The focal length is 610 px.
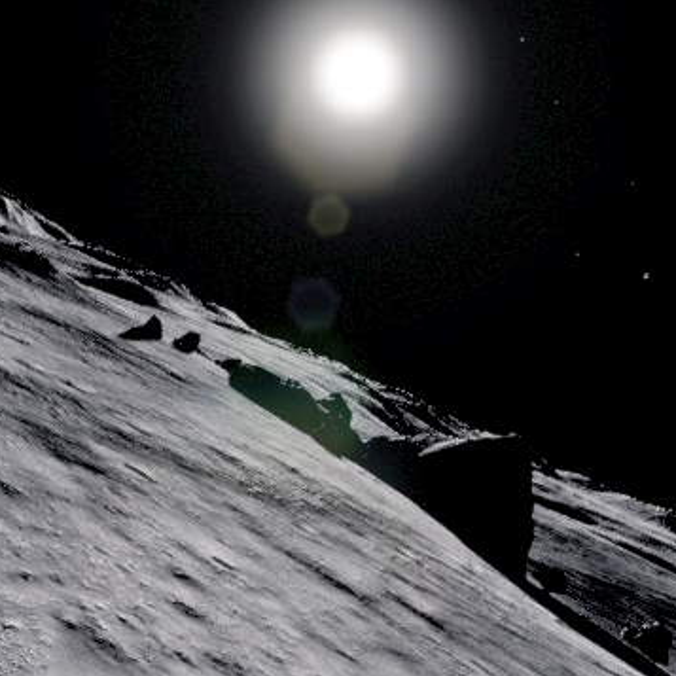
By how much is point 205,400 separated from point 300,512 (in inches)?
471

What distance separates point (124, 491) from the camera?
1253 cm

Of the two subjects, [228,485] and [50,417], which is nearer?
[50,417]

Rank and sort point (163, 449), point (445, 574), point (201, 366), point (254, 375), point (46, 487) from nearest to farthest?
point (46, 487)
point (163, 449)
point (445, 574)
point (201, 366)
point (254, 375)

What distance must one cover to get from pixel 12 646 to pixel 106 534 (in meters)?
3.63

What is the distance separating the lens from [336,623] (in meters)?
11.3

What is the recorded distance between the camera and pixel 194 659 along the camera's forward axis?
805 cm

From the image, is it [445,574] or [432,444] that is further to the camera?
[432,444]

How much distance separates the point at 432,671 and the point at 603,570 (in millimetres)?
63920

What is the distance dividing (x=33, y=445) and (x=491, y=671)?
994 centimetres

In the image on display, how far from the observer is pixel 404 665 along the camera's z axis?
10976 millimetres

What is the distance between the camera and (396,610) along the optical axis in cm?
1338

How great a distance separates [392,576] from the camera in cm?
1564

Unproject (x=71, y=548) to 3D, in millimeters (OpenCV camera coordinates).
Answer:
(-3900, 2989, 9218)

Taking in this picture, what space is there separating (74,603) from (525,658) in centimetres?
1039

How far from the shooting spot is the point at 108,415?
1790cm

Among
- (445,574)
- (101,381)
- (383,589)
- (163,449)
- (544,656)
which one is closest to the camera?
(383,589)

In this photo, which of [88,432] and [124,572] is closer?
[124,572]

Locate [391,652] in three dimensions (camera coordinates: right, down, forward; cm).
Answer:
(88, 526, 1124)

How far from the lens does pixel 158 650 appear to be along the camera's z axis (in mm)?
7857

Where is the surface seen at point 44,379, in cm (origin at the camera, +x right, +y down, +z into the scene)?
(-890, 118, 1843)

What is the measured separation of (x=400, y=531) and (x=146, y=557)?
1276 cm

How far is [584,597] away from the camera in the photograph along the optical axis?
2132 inches
